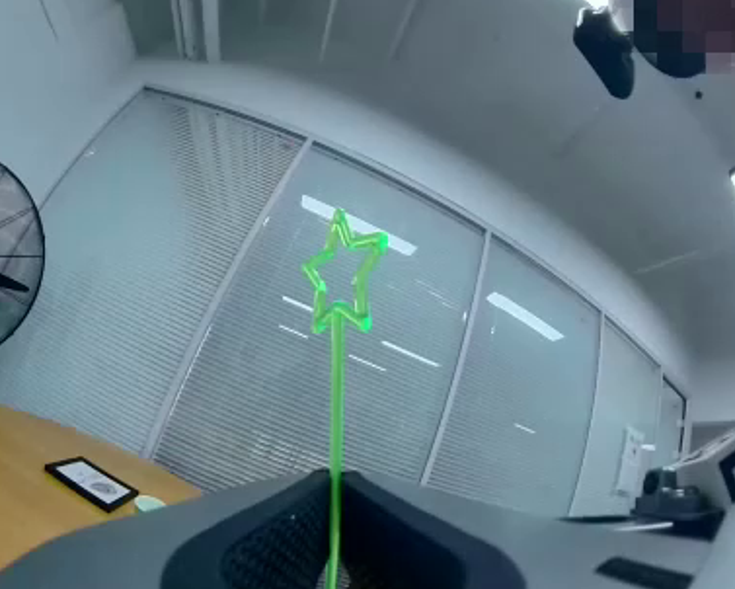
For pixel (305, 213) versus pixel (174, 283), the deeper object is pixel (305, 213).
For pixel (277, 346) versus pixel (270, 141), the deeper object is pixel (270, 141).
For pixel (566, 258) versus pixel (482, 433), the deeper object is pixel (566, 258).
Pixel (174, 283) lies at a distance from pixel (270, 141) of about 3 ft.
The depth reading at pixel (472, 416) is 4 ft.
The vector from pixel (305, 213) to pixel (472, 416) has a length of 4 ft.
